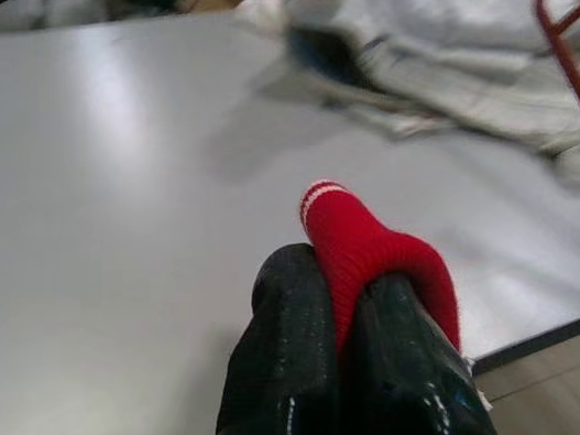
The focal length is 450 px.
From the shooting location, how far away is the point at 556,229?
27.8cm

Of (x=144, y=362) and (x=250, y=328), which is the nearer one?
(x=250, y=328)

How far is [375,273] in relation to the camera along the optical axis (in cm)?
7.2

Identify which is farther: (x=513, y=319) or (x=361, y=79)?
(x=361, y=79)

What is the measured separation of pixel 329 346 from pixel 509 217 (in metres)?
0.267

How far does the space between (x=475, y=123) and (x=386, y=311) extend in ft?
1.197

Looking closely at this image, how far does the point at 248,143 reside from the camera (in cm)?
37.5

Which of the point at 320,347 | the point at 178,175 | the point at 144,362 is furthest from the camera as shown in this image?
the point at 178,175

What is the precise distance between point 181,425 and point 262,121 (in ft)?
0.916

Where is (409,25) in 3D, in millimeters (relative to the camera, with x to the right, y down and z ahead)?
(109, -174, 411)

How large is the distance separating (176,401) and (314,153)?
0.222 meters

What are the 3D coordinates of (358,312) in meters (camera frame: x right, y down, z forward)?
(0.010, 0.014, 0.068)

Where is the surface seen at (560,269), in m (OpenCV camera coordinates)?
(0.155, 0.030, 0.253)

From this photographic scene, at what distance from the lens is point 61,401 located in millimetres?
199

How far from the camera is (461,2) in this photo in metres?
0.405

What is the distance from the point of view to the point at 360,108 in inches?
16.31

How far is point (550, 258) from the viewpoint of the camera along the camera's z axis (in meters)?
0.260

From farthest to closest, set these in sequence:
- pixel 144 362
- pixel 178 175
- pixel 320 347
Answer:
pixel 178 175 > pixel 144 362 > pixel 320 347

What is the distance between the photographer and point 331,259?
75 mm

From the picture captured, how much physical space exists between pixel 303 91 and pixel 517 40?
0.660 ft

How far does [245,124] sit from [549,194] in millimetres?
247

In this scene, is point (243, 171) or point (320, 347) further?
point (243, 171)

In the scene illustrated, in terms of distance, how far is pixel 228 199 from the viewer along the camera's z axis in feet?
1.028
